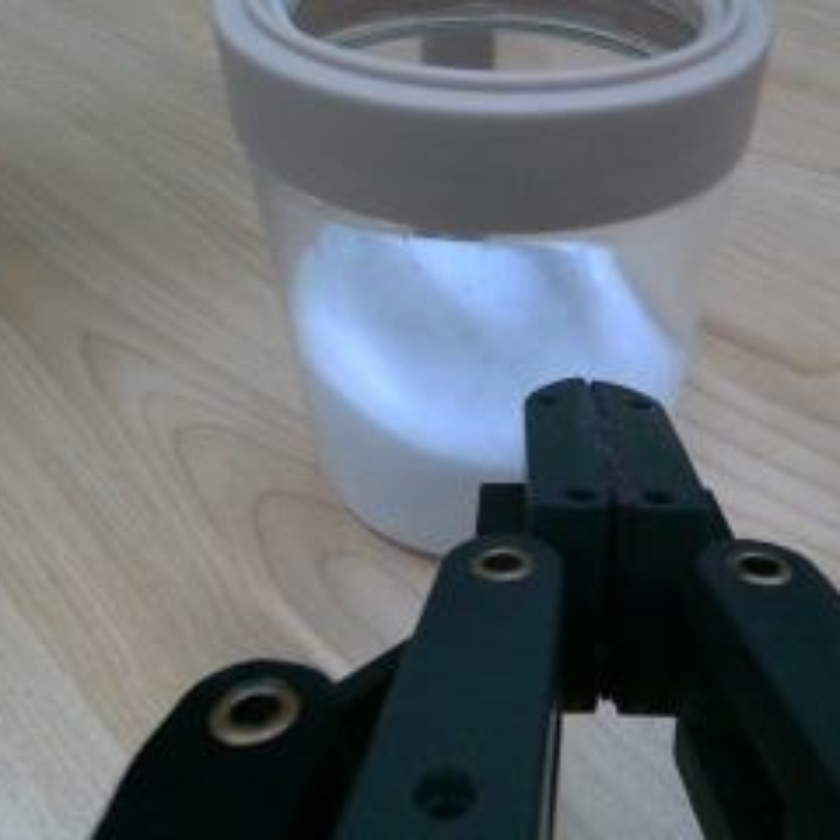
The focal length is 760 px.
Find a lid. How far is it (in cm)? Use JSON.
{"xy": [460, 145], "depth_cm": 8.6}
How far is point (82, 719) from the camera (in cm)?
12.6
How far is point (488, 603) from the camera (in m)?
0.067
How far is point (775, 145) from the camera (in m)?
0.280
